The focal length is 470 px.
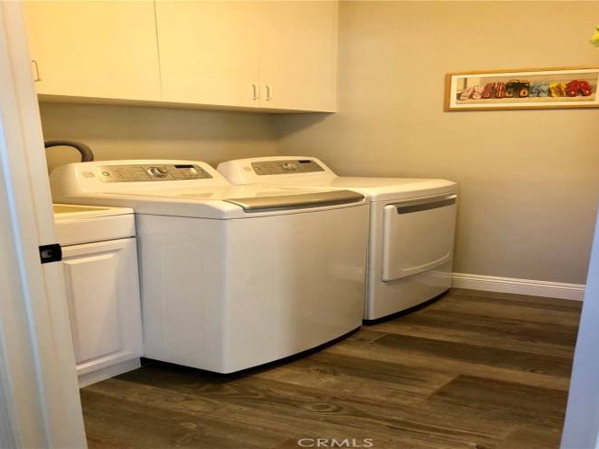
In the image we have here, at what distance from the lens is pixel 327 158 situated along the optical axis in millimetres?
3426

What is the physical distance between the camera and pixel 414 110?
3073 mm

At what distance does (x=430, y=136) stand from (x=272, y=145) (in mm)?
1177

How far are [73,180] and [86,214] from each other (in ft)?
1.26

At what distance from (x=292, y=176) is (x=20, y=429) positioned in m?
2.21

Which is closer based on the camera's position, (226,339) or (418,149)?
(226,339)

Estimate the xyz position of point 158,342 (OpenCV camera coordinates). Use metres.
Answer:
(-0.59, 0.49, 2.00)

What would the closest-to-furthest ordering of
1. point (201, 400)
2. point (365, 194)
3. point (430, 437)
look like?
point (430, 437) < point (201, 400) < point (365, 194)

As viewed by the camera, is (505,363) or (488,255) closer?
(505,363)

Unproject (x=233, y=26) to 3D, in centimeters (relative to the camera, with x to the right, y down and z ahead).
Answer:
(-34, -103, 247)

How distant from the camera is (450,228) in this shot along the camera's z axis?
9.31ft

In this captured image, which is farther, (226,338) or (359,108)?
(359,108)

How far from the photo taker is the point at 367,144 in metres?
3.26

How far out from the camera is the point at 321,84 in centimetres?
317

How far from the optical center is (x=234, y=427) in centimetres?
159

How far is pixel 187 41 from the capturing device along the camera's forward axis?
7.40ft

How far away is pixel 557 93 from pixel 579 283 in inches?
44.9

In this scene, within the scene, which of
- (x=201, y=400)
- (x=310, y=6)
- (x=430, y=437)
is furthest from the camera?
(x=310, y=6)

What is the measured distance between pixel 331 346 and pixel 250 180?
3.37 feet

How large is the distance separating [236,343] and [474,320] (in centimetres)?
139

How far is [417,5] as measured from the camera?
2.96 meters

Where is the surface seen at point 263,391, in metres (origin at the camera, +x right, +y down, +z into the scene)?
(-0.14, 0.64, 1.82)

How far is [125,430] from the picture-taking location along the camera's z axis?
5.21 feet
